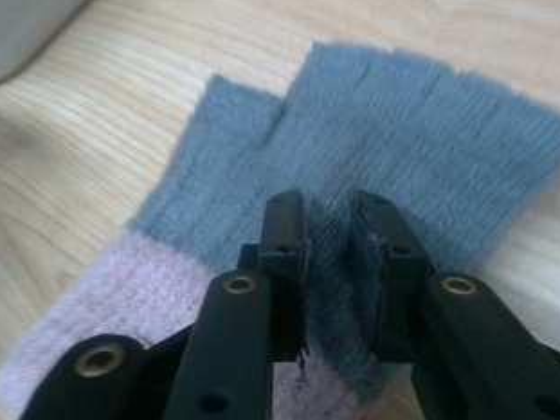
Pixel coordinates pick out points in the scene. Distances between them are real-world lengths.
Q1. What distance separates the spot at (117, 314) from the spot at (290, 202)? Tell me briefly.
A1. About 55 mm.

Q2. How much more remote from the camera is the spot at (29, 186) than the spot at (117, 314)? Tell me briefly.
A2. Looks like 73 mm.

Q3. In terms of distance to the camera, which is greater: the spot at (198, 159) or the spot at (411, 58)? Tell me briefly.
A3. The spot at (411, 58) is more distant.

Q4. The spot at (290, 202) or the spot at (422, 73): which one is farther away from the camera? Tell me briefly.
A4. The spot at (422, 73), by depth.

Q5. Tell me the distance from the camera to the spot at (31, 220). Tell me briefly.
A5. The depth is 168 mm.

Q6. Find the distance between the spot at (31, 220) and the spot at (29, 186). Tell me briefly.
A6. 18 mm or so.

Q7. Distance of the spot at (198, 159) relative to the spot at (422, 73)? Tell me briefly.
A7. Straight line: 83 mm.

